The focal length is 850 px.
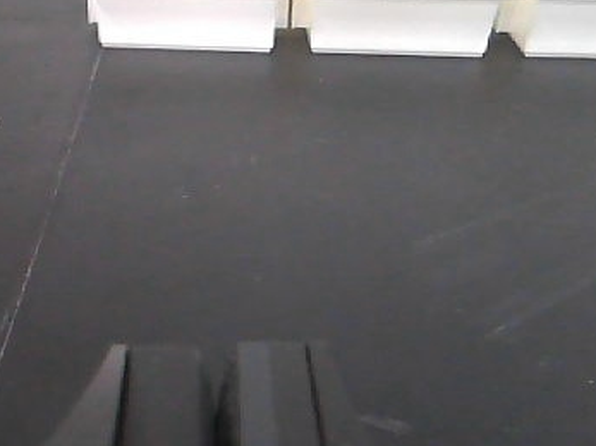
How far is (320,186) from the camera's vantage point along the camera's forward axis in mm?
477

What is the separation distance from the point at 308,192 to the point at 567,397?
0.175 m

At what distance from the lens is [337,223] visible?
0.445 metres

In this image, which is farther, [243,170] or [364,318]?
[243,170]

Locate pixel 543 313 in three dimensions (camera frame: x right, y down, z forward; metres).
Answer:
(0.110, 0.040, 0.398)

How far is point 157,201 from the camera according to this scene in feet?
1.470

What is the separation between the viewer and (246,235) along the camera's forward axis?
1.407ft

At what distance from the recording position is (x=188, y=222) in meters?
0.435

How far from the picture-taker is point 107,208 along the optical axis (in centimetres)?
43.9

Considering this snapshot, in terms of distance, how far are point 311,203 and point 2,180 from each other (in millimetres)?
169

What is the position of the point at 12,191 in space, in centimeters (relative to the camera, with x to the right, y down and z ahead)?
(-15.3, -1.7, 44.4)

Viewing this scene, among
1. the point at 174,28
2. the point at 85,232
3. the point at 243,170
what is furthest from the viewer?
the point at 174,28

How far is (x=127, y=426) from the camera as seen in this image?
9.4 centimetres

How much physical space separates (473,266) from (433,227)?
0.116 ft

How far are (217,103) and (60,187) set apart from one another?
0.466ft

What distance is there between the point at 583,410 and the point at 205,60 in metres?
0.373

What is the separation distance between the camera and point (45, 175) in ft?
1.512

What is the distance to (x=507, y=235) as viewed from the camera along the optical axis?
0.449 metres

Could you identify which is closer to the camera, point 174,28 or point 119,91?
point 119,91

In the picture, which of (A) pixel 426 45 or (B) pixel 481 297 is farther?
(A) pixel 426 45

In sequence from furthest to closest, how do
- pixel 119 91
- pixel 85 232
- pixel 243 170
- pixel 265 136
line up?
pixel 119 91
pixel 265 136
pixel 243 170
pixel 85 232

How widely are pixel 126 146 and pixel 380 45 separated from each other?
0.771ft

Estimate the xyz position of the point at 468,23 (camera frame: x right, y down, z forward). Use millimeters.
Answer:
(124, -147, 633)
